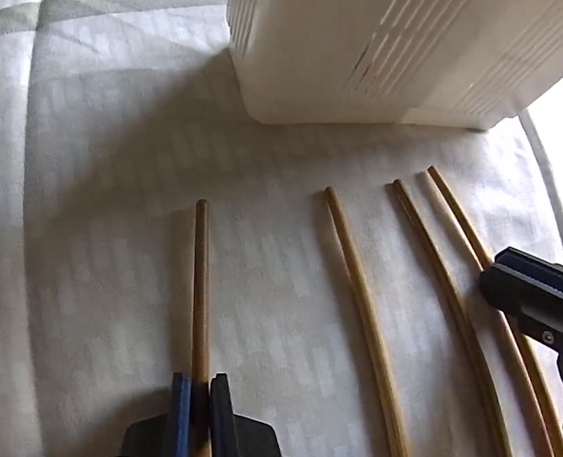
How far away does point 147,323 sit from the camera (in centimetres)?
12.5

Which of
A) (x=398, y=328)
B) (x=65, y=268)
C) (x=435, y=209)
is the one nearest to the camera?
(x=65, y=268)

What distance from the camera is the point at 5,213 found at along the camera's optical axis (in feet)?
0.408

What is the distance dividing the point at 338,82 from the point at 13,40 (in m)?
0.140

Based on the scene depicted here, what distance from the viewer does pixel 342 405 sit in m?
0.132

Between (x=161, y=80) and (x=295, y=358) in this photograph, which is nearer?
(x=295, y=358)

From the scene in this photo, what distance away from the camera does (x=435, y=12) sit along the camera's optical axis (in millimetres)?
107

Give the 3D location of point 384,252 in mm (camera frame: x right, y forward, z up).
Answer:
(38, 155, -8)

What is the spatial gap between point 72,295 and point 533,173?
0.722 feet

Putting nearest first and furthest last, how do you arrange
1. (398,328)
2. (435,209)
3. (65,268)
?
(65,268)
(398,328)
(435,209)

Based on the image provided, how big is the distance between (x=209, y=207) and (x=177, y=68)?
0.063 m

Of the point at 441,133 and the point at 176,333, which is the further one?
the point at 441,133

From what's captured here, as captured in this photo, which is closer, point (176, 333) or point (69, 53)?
point (176, 333)

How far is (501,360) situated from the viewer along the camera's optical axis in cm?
15.4

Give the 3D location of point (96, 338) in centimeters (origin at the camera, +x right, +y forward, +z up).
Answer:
(-5.7, 11.9, -3.4)

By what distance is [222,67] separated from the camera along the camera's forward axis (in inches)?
6.54

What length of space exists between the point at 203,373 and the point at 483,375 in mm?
110

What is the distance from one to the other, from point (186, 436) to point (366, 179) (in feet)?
0.378

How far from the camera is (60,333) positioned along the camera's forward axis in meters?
0.117

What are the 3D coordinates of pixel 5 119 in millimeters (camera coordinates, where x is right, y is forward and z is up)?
(-104, 136, 47)

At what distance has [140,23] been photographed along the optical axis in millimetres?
166

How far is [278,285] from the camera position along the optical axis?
140mm

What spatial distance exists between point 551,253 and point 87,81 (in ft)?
0.734
